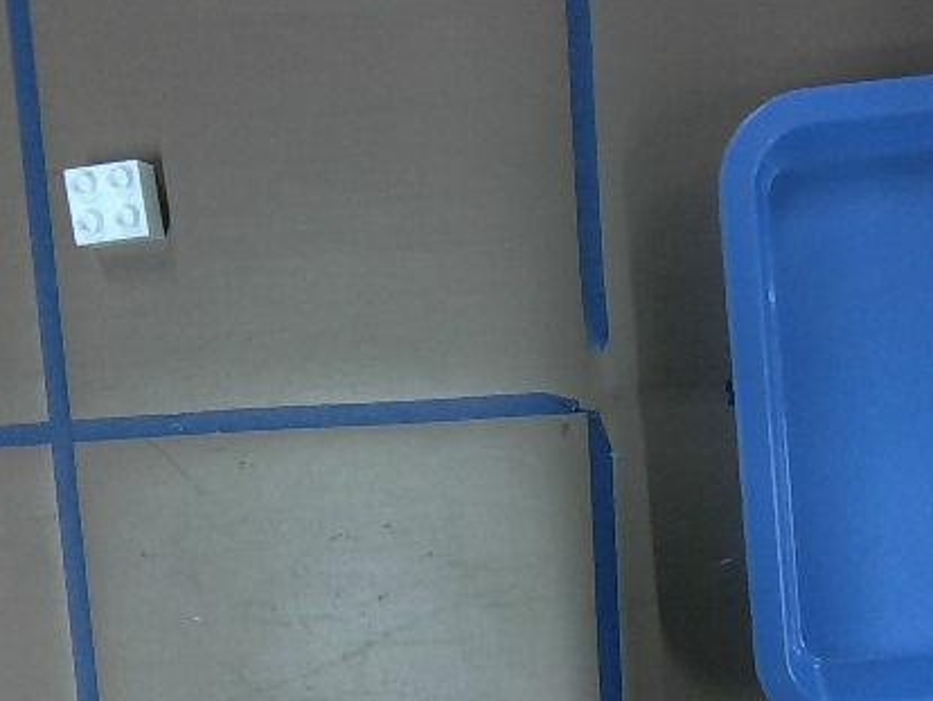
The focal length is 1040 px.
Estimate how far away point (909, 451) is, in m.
0.45
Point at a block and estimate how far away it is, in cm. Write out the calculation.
Position in the image: (111, 197)
Edges: (70, 209), (155, 197)
Span in pixels = sqrt((155 - 70)**2 + (209 - 197)**2) = 86 px
Physical span ~ 3.5 cm
Distance from the camera = focal length * physical span / span in pixels = 1040 * 3.5 / 86 = 42.3 cm
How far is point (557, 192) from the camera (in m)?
0.45
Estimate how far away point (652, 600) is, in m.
0.47
